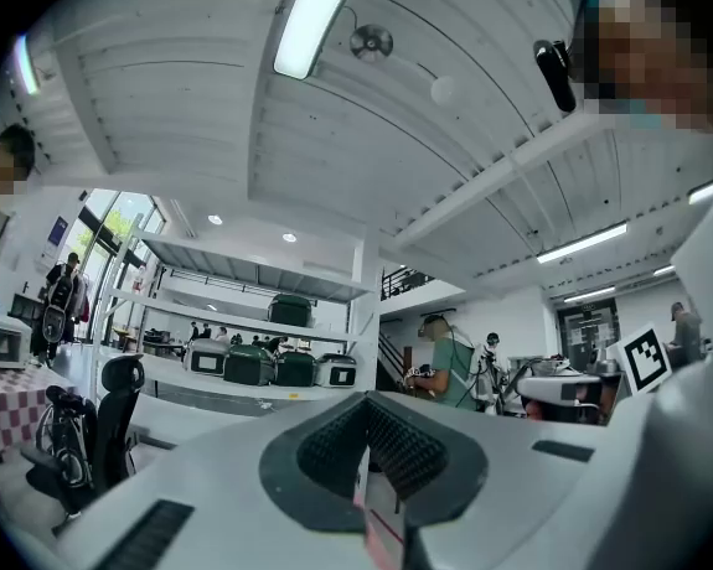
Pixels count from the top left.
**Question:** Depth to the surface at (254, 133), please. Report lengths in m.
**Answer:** around 1.16 meters

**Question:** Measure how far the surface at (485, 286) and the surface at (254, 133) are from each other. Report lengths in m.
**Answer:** around 4.09 meters

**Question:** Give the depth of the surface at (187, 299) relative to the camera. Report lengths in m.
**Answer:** around 4.78 meters

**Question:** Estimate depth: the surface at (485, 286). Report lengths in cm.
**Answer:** around 322 centimeters

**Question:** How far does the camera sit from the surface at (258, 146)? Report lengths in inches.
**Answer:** around 53 inches

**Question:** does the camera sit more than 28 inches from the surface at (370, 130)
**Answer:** yes

